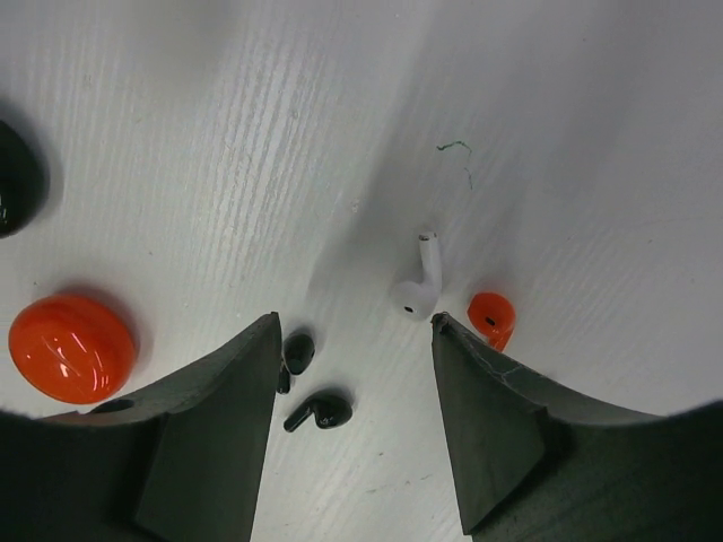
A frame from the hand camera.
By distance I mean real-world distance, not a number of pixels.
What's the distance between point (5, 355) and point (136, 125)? Best guess: 135 mm.
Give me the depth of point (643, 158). It's about 136 mm away.
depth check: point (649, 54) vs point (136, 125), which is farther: Point (136, 125) is deeper.
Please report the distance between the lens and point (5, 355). Estimated at 203 mm.
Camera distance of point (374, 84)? Roughly 137 mm.
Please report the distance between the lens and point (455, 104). About 137 mm from the camera.
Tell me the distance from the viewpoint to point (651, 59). It's roughly 126 mm from the lens.
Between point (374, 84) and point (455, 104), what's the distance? Roughly 26 mm in a straight line.
